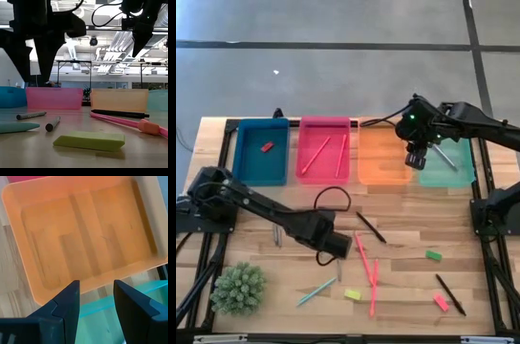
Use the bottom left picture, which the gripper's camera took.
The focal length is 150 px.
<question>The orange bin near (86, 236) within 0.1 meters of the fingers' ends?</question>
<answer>No.</answer>
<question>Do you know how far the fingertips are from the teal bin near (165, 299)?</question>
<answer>0.278 meters.</answer>
